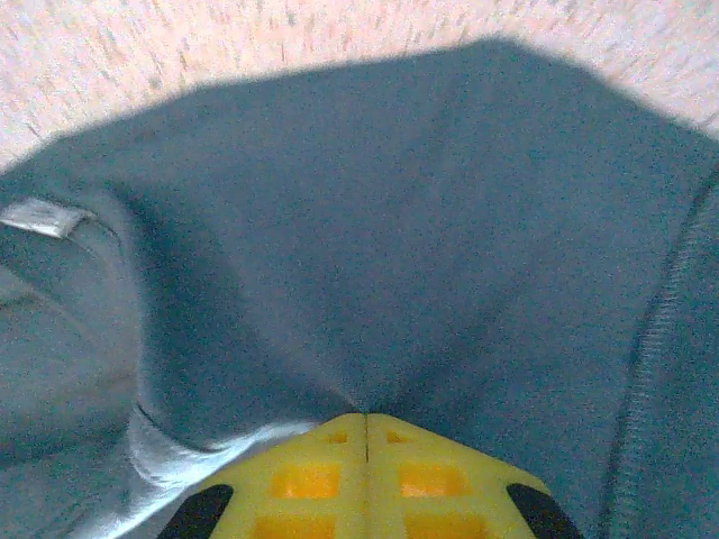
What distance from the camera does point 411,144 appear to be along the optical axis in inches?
6.67

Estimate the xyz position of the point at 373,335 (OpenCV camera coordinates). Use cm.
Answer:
(0.4, 2.2, 15.5)

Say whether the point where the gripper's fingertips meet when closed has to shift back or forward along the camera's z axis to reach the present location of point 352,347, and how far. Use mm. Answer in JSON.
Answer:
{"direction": "forward", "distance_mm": 61}

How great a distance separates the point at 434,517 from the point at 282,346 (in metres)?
0.10

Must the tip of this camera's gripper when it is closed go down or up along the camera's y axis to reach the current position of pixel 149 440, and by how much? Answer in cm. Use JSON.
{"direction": "down", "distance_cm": 2.0}

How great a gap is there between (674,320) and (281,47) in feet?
0.59

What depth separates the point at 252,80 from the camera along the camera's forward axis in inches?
7.04

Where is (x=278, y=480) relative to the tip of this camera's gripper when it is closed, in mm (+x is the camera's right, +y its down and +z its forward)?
(-15, -2, -24)

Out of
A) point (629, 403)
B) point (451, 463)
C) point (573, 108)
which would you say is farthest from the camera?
point (573, 108)

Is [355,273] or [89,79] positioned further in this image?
[89,79]

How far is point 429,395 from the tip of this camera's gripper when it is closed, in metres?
0.06

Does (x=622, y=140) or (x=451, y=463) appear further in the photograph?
(x=622, y=140)

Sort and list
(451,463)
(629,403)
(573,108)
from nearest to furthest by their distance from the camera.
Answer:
1. (451,463)
2. (629,403)
3. (573,108)

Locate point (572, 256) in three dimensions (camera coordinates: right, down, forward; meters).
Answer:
(0.076, -0.006, 0.158)

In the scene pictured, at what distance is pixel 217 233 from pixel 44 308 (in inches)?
2.73

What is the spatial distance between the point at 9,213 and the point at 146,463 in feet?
0.37

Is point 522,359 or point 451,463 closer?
point 451,463

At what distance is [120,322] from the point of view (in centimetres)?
15.9

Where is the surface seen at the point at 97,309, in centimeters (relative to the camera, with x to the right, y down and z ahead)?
(-9.7, 1.3, 16.0)

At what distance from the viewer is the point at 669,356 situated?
0.15 metres

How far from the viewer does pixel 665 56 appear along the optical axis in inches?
6.43

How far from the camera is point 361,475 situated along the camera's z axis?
6.6 cm

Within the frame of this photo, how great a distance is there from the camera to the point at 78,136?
0.18 metres

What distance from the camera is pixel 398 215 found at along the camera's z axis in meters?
0.17

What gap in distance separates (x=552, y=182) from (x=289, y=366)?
117mm

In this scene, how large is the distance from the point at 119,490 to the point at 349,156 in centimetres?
14.3

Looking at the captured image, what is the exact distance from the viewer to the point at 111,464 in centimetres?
15.0
